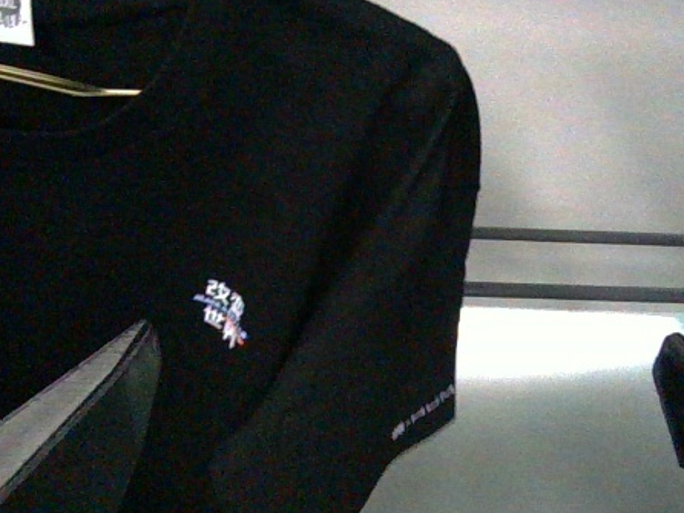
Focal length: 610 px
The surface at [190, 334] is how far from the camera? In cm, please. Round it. about 30 cm
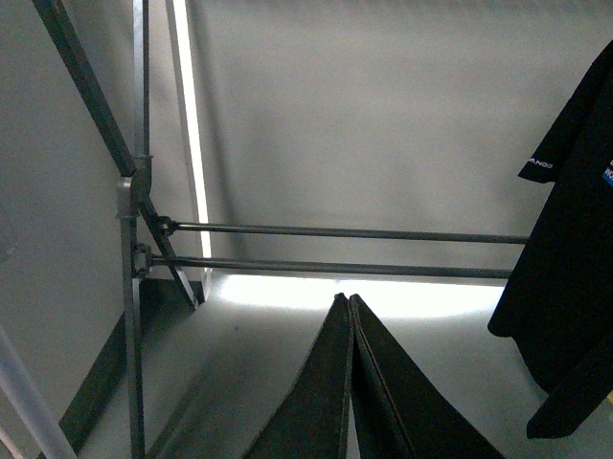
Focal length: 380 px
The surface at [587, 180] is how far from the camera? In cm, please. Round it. about 69 cm
